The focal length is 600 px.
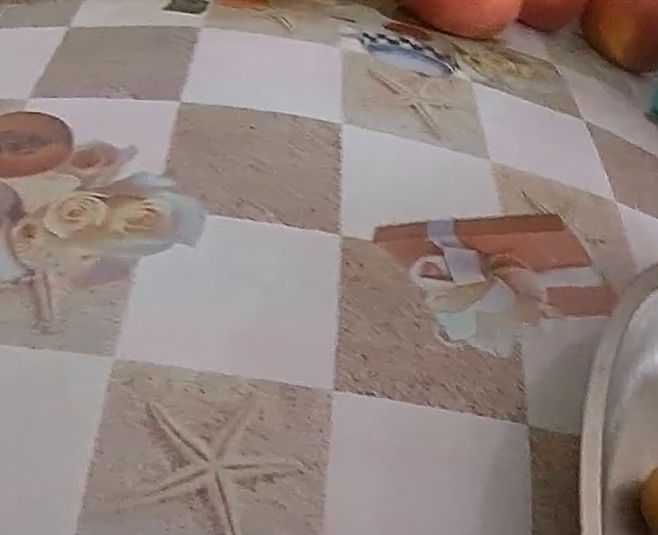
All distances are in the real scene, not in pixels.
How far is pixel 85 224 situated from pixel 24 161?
0.047m

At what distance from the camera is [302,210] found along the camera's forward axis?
0.221 meters

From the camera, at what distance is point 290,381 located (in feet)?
0.585

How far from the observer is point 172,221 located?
207mm

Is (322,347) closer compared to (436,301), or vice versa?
(322,347)

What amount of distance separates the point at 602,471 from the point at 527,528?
0.114ft

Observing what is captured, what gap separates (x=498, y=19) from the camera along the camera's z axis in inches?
12.47

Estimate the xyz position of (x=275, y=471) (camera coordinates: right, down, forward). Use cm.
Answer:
(-1.4, 5.7, 16.0)

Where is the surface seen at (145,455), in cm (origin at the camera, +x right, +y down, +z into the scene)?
(-5.1, 5.1, 15.5)

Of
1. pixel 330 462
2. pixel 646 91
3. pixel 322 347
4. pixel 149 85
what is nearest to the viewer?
pixel 330 462

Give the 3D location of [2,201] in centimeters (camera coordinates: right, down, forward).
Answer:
(-11.8, -3.1, 20.2)

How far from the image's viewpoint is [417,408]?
18.2 cm

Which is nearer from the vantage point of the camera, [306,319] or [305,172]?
[306,319]

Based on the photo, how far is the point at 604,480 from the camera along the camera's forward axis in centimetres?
17.8

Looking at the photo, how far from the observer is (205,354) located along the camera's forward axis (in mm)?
178

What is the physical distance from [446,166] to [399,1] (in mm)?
157

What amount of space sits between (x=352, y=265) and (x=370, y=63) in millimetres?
131

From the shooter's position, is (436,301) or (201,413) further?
(436,301)

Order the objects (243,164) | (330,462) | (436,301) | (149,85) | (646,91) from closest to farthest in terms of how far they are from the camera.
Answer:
1. (330,462)
2. (436,301)
3. (243,164)
4. (149,85)
5. (646,91)

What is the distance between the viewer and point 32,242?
0.629ft

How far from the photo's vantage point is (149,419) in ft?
0.529

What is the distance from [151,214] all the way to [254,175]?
0.139 feet

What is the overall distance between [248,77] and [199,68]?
0.074ft
